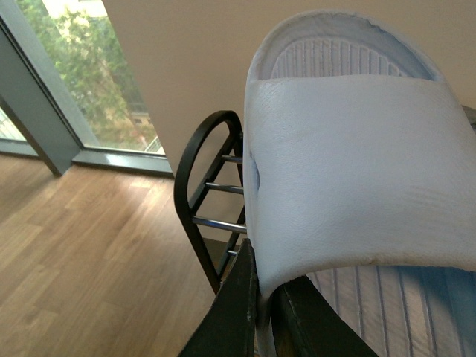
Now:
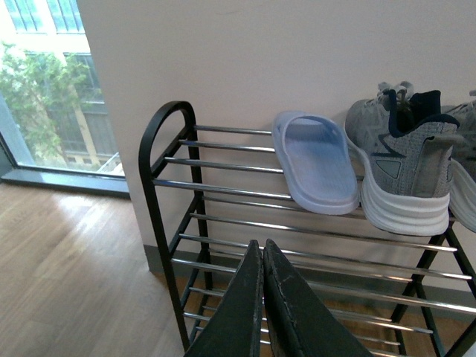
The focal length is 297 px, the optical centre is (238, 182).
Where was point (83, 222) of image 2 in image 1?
[144, 205]
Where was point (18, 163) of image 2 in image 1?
[85, 145]
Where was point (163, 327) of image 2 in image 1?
hidden
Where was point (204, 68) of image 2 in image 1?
[249, 65]
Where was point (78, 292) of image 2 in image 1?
[142, 277]
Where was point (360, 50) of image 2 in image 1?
[466, 29]
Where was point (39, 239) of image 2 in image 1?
[107, 221]
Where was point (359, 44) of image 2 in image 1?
[466, 19]
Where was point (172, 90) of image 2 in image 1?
[214, 92]
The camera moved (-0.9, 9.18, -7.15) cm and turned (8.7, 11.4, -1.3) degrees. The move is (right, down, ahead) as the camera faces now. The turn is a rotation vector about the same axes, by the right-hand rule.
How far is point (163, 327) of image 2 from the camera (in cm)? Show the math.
Same point in image 1: hidden, so can't triangulate
Depth ≈ 75.8 cm
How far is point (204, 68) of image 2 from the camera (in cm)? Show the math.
Same point in image 1: (249, 65)
Lens distortion: small
Without the rotation = (249, 65) rotated by (-8.7, -11.4, 1.3) degrees = (192, 113)
Shift in y = 113 - 68 = 45 px
Pixels from centre = 113 - 182 = -69 px
Depth = (focal length · move down - pixels from centre · move ahead) / shift = (297 · 9.18 - (-69) · (-7.15)) / 45 = (2726.46 - 493.35) / 45 = 2233.11 / 45 = 49.6 cm
